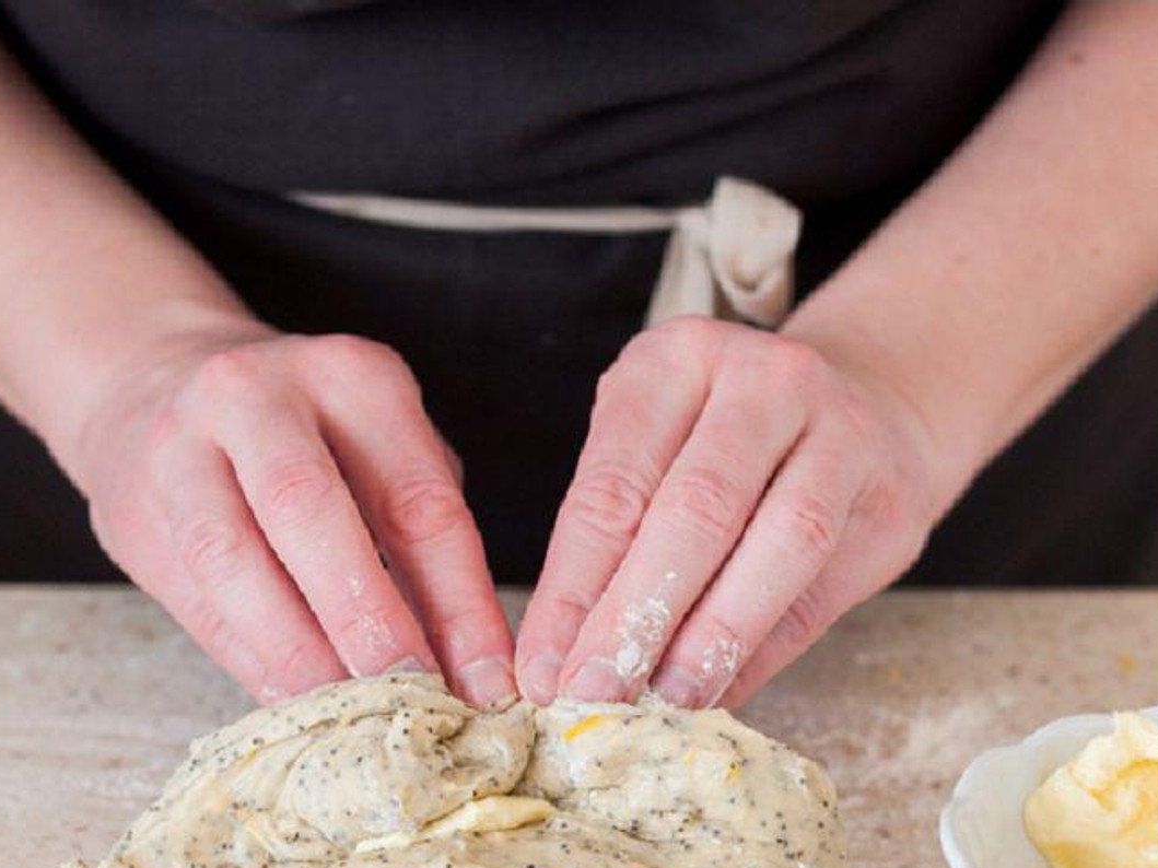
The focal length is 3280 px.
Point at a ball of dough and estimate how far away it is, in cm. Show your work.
Location: (474, 861)
Endpoints: (68, 867), (838, 861)
Size in pixels = √((838 - 68)² + (867 - 861)²) = 770 px
Actual size ≈ 20.0 cm
Distance from the camera = focal length · actual size / size in pixels = 3280 · 20.0 / 770 = 85.2 cm
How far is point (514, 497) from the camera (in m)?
1.143
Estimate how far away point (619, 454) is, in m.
0.908
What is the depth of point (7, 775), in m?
0.958
